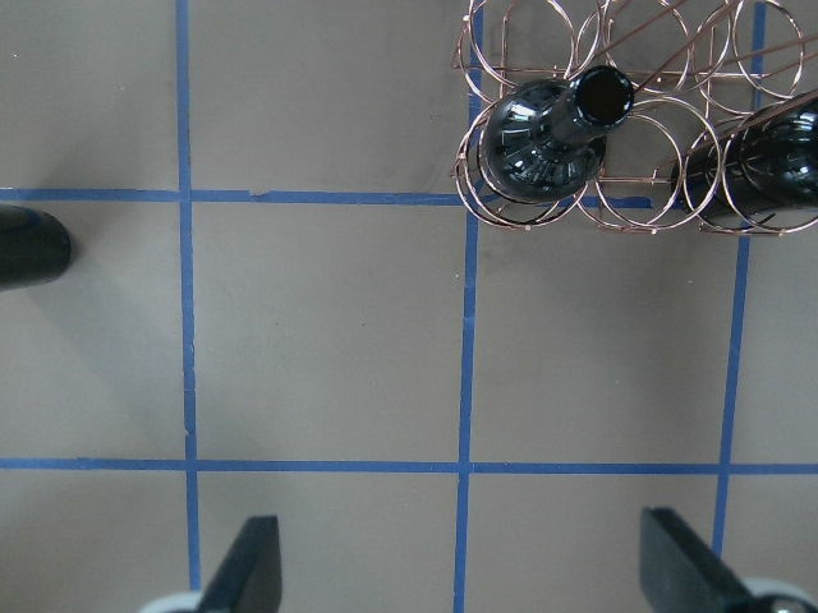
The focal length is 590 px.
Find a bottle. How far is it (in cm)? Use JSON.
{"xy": [543, 134], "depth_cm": 31.8}
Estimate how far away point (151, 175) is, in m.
0.499
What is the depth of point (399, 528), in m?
0.541
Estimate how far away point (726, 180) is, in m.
0.402
